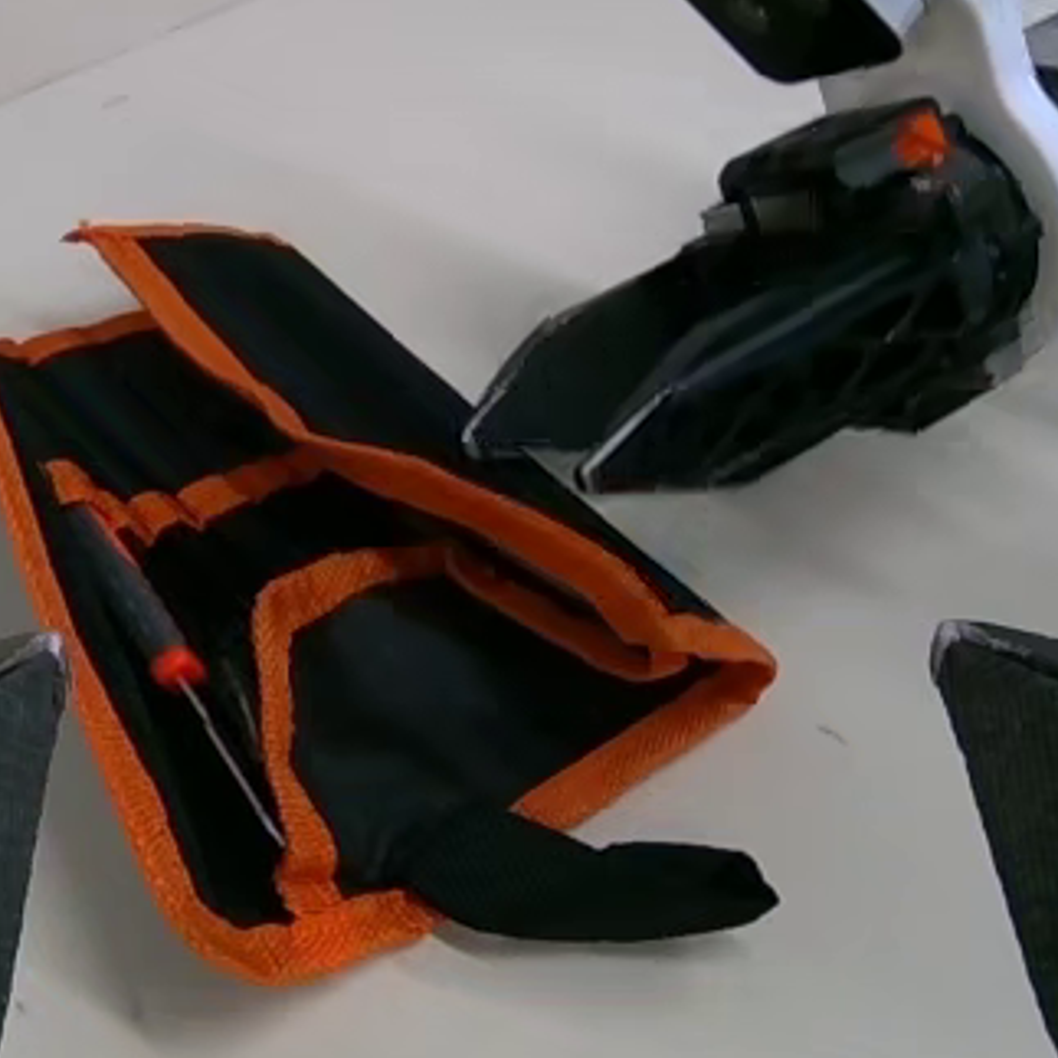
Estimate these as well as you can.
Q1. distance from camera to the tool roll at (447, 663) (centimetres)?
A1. ~23.9 cm

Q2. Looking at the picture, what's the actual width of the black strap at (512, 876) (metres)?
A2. ~0.015 m

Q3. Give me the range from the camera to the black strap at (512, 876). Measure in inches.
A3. ~8.1 in

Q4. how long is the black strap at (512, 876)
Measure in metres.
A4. ~0.058 m

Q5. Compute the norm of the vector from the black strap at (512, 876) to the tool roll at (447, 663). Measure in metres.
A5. ~0.046 m

